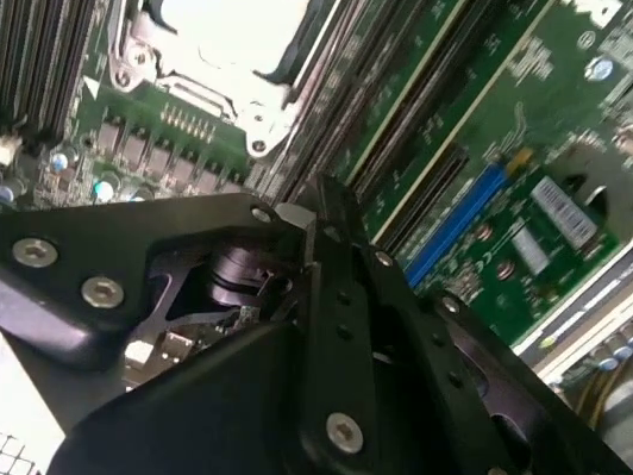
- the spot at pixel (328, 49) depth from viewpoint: 0.162 m.
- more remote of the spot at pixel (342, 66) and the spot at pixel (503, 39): The spot at pixel (342, 66).
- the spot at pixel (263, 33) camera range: 0.155 m.
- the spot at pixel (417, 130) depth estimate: 0.177 m.
